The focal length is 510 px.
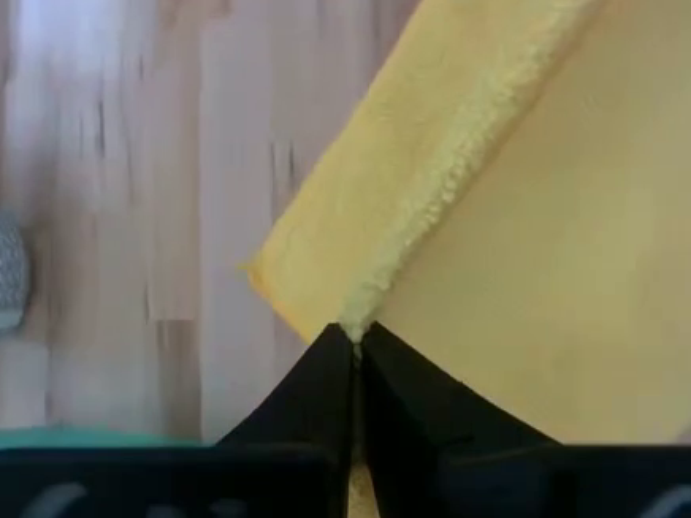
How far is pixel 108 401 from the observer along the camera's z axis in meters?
0.27

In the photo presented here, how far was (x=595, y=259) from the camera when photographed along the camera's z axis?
15.9cm

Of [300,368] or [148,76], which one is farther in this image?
[148,76]

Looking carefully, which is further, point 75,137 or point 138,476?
point 75,137

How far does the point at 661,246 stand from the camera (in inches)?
5.96

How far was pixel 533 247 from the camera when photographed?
167 millimetres

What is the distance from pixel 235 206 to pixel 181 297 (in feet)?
0.18

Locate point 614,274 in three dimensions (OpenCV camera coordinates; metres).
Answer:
(0.078, 0.005, 0.157)

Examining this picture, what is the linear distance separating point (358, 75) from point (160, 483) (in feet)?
0.63

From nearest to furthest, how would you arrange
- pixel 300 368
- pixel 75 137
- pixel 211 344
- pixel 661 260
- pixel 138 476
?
pixel 138 476 → pixel 300 368 → pixel 661 260 → pixel 211 344 → pixel 75 137

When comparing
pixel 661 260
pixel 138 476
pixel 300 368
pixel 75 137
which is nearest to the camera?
pixel 138 476

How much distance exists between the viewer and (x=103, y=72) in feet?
0.95

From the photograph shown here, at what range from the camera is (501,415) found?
6.7cm

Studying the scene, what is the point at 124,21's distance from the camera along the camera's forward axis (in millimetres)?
282

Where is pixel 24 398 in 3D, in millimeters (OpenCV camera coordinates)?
(-205, 89, 309)

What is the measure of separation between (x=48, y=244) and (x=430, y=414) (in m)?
0.31

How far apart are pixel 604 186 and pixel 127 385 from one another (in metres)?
0.23

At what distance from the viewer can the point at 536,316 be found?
166 millimetres

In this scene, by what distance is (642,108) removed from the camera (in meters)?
0.15

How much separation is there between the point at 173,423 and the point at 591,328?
188 mm

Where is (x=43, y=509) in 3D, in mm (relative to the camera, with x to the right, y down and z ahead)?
(-21, 18, 34)

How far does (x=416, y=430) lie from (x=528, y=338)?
11.1 centimetres

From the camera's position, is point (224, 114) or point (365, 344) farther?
point (224, 114)
